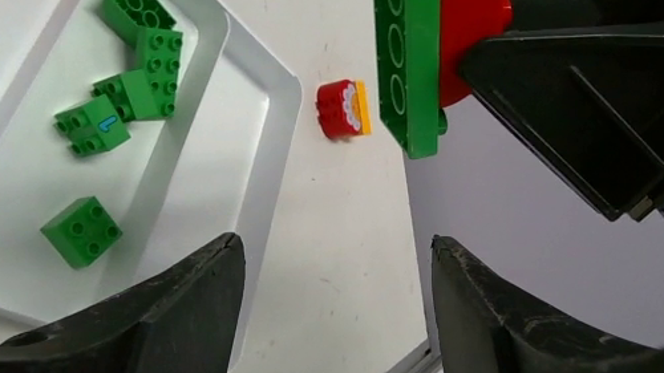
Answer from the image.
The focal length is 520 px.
Input: Which edge of the image, left or right, is the gripper closer to than the green lego @ [83, 230] is?
Output: right
Input: One statement says the green lego @ [83, 230] is right of the image centre; another says it is left. Which should be rejected, the second or the first?
Output: the first
